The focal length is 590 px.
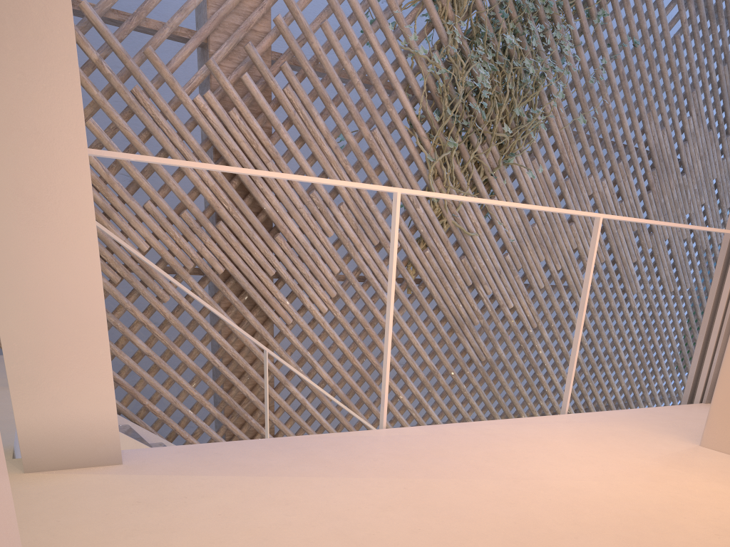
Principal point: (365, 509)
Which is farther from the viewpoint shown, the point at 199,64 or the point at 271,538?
the point at 199,64

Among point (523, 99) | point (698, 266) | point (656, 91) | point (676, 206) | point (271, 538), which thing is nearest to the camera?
point (271, 538)

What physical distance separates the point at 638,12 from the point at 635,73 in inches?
10.4

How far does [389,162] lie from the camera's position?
2571 millimetres

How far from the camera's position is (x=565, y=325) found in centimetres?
354

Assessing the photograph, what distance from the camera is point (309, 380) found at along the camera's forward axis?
6.74ft

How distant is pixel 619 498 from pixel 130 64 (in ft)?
6.95

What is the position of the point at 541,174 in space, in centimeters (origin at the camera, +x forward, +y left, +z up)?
(304, -92, 174)

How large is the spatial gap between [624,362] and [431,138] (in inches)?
82.6

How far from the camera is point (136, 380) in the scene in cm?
377

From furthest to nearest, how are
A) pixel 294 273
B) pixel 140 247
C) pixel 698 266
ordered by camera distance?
pixel 698 266
pixel 294 273
pixel 140 247

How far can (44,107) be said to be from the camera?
799 millimetres

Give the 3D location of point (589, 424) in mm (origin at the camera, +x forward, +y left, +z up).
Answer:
(1483, -569, 215)

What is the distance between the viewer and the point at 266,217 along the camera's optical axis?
2.42m

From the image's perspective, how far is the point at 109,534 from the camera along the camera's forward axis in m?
0.75

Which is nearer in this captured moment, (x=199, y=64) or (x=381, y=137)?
(x=199, y=64)

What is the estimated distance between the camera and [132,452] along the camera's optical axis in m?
1.08

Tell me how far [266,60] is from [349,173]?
49 centimetres

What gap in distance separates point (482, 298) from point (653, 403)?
2100 millimetres

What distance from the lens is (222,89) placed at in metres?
2.17

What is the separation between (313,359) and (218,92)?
1.04 meters

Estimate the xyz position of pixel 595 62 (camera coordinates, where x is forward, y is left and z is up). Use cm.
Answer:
(300, -118, 229)
